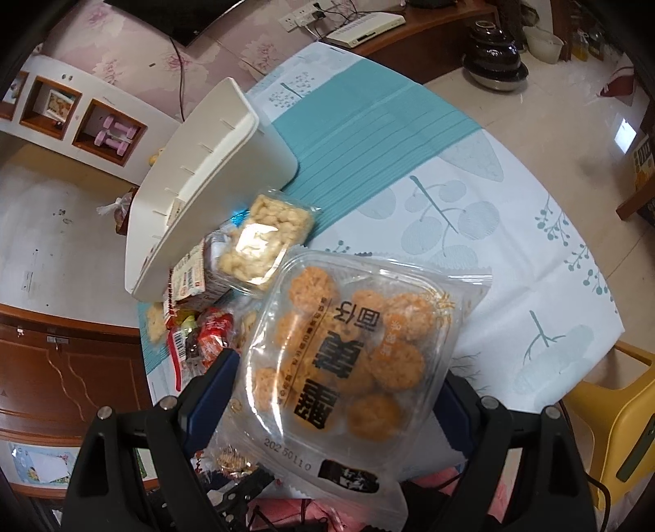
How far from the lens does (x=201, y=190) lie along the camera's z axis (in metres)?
0.214

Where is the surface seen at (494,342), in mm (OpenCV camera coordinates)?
(118, 43, 146)

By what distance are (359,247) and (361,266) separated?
105 millimetres

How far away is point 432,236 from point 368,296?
0.364ft

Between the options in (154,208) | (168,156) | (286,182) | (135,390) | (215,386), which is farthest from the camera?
(135,390)

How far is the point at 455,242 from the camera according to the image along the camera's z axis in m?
0.173

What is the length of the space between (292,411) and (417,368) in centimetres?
5.2

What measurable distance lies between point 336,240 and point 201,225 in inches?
6.13

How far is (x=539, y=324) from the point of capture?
0.424 ft

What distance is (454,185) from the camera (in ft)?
0.586

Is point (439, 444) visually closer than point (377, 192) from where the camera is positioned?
Yes

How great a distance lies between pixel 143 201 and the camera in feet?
1.288

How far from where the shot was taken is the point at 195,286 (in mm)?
234

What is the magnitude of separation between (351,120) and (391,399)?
0.280 metres

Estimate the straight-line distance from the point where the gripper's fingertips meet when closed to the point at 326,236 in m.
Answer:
0.130

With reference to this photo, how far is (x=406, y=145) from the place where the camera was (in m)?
0.207

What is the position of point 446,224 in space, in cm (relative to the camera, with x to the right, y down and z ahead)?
(9.3, -4.6, 17.9)

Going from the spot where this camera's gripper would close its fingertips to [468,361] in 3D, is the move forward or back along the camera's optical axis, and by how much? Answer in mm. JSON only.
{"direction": "forward", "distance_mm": 23}

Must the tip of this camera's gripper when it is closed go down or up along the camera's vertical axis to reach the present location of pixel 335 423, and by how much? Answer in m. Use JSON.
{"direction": "down", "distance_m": 0.018}

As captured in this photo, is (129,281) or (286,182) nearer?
(286,182)

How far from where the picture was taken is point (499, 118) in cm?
73.9

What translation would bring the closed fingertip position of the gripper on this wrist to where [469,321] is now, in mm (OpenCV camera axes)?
(100, -8, 29)

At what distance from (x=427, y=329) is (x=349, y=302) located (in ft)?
0.112

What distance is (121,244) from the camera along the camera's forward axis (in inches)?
72.46

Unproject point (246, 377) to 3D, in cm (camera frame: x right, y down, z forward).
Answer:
(-3.6, 4.2, 10.1)

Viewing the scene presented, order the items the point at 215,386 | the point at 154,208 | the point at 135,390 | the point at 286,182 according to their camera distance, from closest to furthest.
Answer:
the point at 215,386 → the point at 286,182 → the point at 154,208 → the point at 135,390

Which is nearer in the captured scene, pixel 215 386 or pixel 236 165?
pixel 215 386
